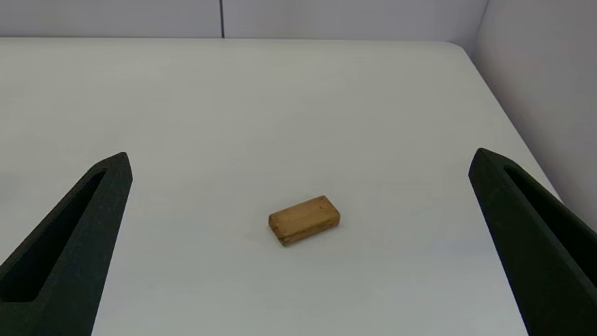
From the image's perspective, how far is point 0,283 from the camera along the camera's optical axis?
7.4 centimetres

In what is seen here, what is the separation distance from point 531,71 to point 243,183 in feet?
1.28

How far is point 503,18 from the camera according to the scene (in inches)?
25.63

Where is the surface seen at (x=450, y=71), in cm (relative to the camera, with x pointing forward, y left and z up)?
(68.6, -22.5, 14.4)

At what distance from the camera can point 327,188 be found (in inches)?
18.16

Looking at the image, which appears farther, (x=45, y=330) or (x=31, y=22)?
(x=31, y=22)

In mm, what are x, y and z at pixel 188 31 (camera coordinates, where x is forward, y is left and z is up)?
(705, 179, 221)

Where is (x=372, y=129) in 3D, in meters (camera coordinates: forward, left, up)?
(0.552, -0.089, 0.047)

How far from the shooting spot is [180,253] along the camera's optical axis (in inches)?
15.08

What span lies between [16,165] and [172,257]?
9.25 inches

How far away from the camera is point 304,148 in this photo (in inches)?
20.26

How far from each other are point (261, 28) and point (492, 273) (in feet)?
1.65

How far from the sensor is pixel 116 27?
0.69 meters

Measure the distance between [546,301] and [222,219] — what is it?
35.0cm

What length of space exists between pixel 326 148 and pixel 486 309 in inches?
9.37

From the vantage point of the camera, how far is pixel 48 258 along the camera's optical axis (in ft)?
0.28

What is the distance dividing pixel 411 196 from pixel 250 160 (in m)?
0.17

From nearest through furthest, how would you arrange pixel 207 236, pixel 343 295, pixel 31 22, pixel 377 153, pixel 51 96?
pixel 343 295 → pixel 207 236 → pixel 377 153 → pixel 51 96 → pixel 31 22

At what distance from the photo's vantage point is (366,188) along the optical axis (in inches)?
18.29

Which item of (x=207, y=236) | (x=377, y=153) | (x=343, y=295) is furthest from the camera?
(x=377, y=153)

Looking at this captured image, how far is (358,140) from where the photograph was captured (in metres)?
0.53

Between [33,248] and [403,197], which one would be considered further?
[403,197]

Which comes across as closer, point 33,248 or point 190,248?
point 33,248
